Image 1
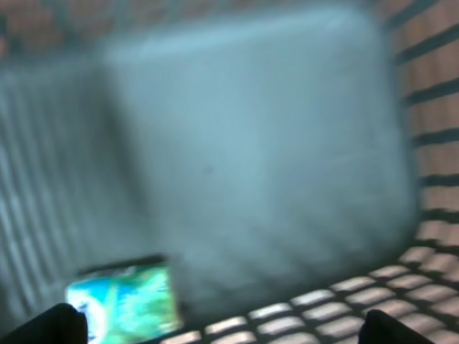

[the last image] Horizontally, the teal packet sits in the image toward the left.
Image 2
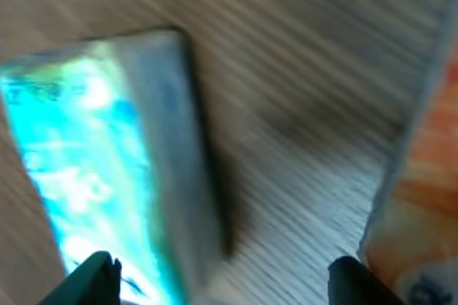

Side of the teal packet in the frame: left.
